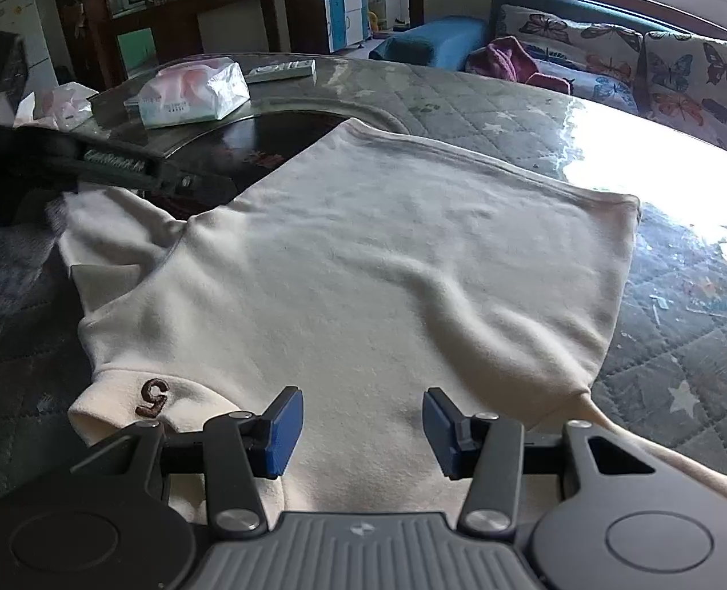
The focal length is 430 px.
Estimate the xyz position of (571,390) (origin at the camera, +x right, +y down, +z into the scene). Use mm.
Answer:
(92, 42, 168)

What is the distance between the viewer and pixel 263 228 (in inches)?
11.32

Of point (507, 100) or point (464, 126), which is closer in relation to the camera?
point (464, 126)

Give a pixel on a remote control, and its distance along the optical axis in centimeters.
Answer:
(282, 69), 54.4 centimeters

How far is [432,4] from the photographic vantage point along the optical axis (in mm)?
1668

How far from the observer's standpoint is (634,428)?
0.543 ft

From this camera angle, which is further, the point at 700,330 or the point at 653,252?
the point at 653,252

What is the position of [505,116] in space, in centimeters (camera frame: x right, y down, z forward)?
(15.5, -19.5, 41.4)

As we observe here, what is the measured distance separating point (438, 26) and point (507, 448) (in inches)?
65.20

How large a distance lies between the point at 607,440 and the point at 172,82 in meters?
0.536

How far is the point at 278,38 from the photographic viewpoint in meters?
2.197

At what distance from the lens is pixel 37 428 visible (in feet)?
0.591

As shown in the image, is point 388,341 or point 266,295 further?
point 266,295

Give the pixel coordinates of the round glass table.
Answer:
[705, 195]

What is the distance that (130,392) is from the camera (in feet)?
0.588

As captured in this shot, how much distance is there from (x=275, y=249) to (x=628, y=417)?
22.8 centimetres

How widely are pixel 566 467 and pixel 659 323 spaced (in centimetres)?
18.9

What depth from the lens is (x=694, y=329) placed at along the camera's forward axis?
200 millimetres

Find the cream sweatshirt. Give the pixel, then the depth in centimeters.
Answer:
[374, 264], 25.1 centimeters

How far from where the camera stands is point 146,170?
19.7cm
